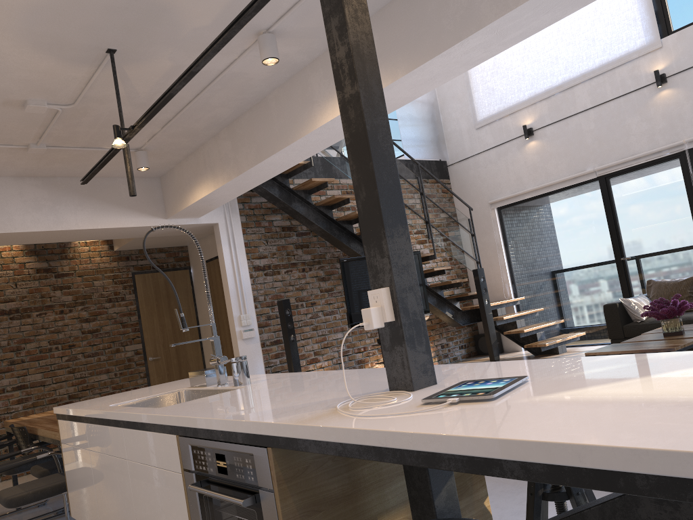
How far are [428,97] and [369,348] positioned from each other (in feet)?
13.0

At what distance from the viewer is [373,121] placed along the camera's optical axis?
173cm

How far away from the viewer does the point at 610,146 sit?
7.13 meters

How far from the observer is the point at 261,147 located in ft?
15.3

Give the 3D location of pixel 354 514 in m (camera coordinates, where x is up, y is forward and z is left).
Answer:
(-0.70, 1.71, -0.02)

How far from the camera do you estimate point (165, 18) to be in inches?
127

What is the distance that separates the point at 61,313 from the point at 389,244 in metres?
6.45

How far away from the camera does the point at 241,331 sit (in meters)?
6.50

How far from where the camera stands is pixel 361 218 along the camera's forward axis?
1.75 metres

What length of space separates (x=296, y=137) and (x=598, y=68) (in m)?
4.63

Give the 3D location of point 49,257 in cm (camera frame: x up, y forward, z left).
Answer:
(14, 710, 352)

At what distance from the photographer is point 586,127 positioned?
24.1ft

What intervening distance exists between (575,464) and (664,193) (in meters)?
6.84

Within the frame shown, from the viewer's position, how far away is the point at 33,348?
6.85 m

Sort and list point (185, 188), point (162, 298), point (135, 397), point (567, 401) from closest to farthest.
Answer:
point (567, 401) < point (135, 397) < point (185, 188) < point (162, 298)

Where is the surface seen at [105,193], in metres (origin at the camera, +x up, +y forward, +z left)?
(0.74, 5.88, 2.36)

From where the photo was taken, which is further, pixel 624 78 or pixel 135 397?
pixel 624 78

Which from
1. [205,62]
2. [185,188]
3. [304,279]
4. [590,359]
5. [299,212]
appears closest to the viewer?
[590,359]

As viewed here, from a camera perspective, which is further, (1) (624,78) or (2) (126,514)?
(1) (624,78)

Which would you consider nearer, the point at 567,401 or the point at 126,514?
the point at 567,401

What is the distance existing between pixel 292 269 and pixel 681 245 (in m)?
4.40

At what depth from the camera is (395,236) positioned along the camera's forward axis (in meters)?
1.70

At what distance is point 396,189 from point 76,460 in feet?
8.16
